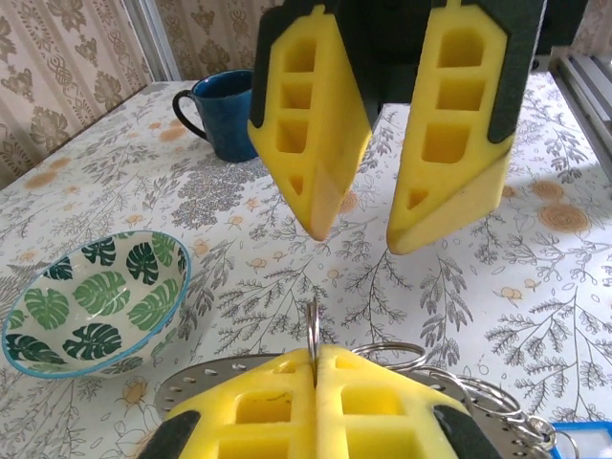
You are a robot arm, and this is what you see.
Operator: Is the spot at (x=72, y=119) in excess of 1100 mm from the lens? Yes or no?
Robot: no
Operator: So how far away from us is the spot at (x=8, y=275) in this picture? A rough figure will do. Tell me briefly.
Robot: 357 mm.
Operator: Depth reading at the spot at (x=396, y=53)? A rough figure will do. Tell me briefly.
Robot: I'd say 138 mm.
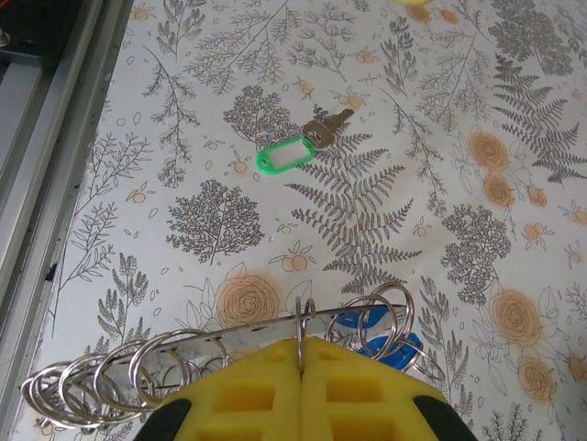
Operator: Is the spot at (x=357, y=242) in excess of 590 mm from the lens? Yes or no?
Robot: no
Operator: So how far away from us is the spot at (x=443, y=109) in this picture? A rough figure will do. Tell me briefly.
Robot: 330 mm.
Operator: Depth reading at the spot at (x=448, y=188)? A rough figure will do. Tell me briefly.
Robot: I'd say 294 mm.
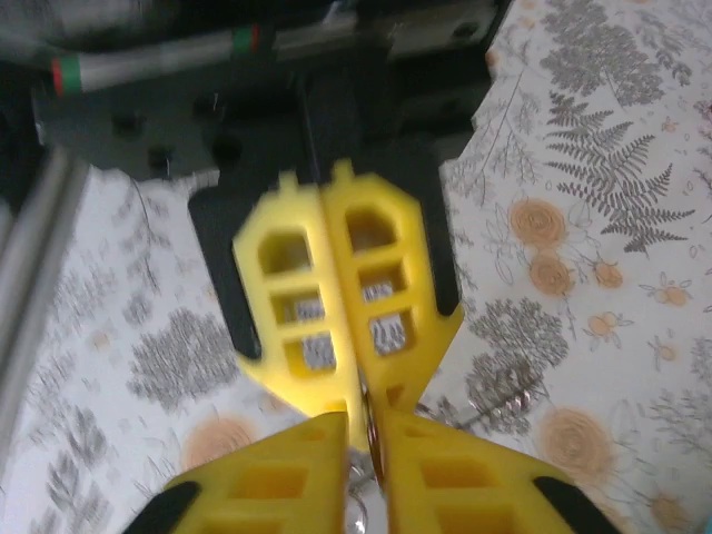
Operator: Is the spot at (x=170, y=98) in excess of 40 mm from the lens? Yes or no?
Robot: yes
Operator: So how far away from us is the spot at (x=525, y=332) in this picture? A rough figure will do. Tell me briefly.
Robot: 269 mm.
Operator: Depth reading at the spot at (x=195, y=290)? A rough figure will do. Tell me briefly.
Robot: I'd say 274 mm.
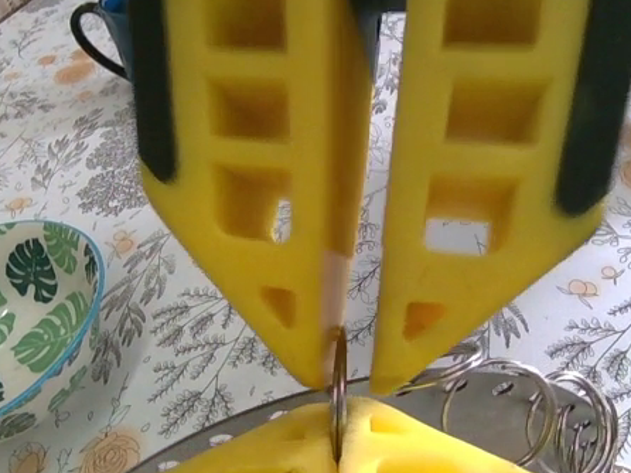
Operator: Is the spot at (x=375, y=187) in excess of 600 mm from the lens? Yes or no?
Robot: no
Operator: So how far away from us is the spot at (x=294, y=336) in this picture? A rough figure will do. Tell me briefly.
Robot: 75 mm.
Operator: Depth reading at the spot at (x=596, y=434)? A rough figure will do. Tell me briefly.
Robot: I'd say 212 mm.
